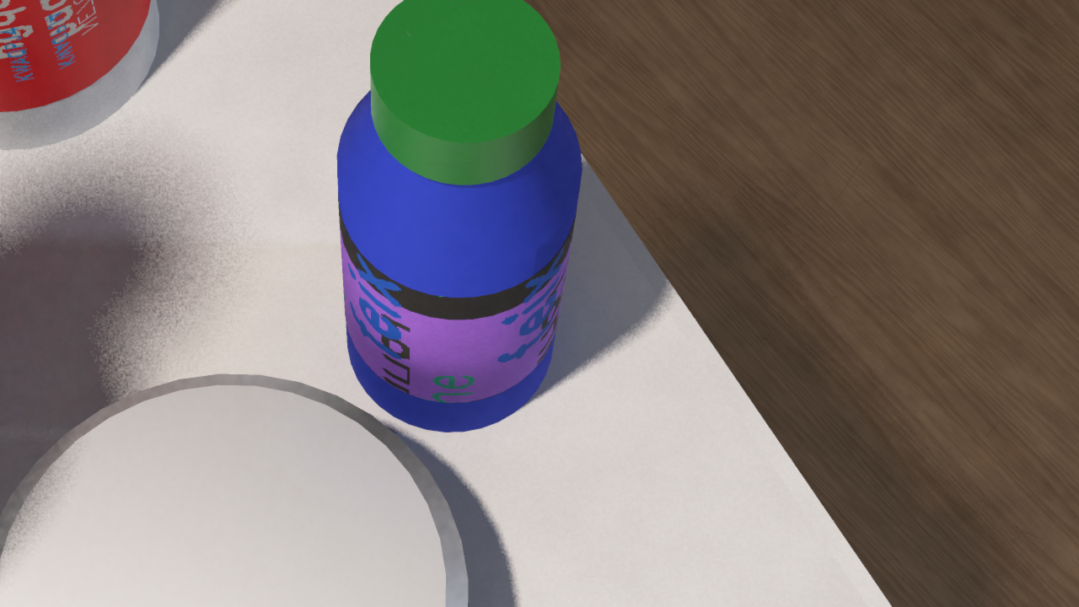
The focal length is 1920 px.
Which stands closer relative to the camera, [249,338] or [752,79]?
[249,338]

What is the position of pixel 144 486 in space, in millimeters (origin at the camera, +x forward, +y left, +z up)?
(336, 69, -32)

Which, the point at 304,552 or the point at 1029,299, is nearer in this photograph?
the point at 304,552

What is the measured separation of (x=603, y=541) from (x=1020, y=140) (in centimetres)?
169.8

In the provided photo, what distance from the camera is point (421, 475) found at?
34.3 cm

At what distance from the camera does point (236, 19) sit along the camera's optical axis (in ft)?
1.39

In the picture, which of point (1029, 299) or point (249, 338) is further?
point (1029, 299)

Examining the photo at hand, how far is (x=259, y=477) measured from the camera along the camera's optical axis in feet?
1.11

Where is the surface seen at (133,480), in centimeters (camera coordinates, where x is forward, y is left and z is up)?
(33.7, 7.1, -3.1)

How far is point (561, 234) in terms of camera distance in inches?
12.95

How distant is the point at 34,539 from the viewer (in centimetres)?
33.1

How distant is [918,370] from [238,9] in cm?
150.7

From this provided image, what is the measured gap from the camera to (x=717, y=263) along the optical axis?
1900mm

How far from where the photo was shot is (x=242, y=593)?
0.33 m

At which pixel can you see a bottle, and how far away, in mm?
(457, 212), 311 mm

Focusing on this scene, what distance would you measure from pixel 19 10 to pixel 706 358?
152 mm

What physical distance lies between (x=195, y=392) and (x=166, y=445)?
1.1 centimetres

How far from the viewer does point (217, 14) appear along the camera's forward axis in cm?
42.3
